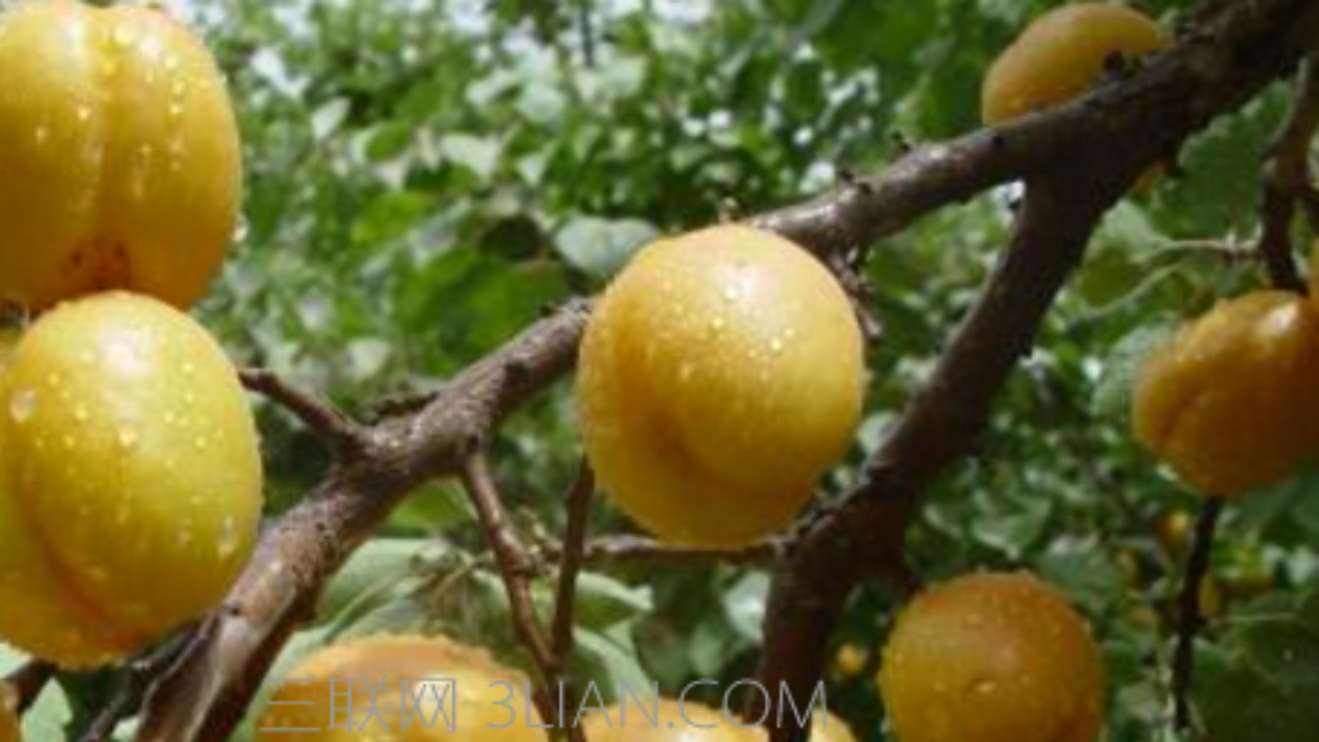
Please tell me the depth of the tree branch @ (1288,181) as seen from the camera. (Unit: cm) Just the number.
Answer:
63.0
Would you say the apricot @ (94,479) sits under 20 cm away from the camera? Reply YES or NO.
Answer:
NO
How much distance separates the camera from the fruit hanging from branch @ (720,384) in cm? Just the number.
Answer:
44.3
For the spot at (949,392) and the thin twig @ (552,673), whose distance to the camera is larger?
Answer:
spot at (949,392)
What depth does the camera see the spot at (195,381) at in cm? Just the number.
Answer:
41.6
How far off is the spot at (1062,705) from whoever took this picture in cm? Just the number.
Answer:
56.4
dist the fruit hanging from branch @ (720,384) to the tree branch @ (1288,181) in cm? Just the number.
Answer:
23.7
